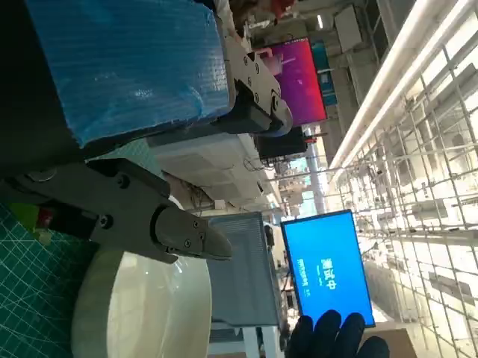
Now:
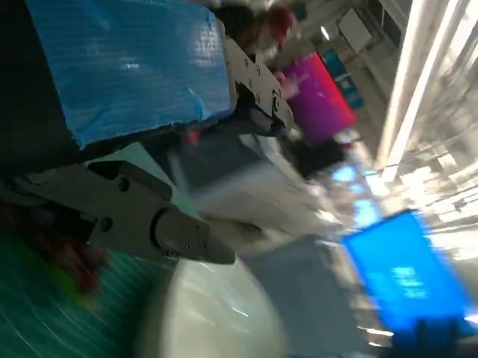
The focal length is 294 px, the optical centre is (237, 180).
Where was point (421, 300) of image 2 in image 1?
[335, 291]
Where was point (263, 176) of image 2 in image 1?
[225, 146]
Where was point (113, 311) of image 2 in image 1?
[62, 249]
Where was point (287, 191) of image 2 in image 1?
[244, 167]
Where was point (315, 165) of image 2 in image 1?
[278, 150]
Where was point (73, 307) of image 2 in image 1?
[23, 238]
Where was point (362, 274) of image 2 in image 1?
[289, 257]
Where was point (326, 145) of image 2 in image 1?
[292, 133]
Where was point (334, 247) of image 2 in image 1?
[273, 230]
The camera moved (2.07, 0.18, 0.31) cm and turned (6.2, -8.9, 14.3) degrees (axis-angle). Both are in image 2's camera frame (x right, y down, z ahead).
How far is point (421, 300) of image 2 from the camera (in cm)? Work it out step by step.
In image 1: (335, 291)
Lens distortion: small
Without the rotation = (335, 291) rotated by (-6.2, 8.9, -14.3) degrees = (427, 301)
Shift in x = 427 - 421 = 6 px, too small to triangulate
Depth ≈ 125.8 cm
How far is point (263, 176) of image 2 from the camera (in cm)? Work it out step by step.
In image 1: (225, 146)
Lens distortion: small
Without the rotation = (225, 146) rotated by (-6.2, 8.9, -14.3) degrees = (266, 176)
Shift in x = 266 - 263 = 3 px, too small to triangulate
Depth ≈ 194.7 cm
